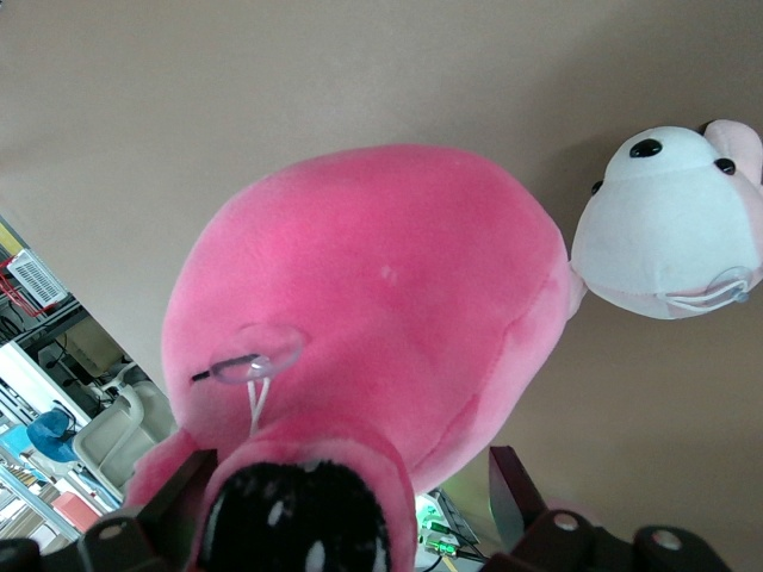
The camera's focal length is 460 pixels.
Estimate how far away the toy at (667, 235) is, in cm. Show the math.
Physical size ≈ 10.8 cm
Edges: (667, 128), (667, 318)
Size in the image = 318 − 128 = 190 px
Distance = focal length × physical size ÷ size in the image = 460 × 10.8 ÷ 190 = 26.1 cm
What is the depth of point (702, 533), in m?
0.574
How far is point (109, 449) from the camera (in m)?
1.899
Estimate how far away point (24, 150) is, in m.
0.844
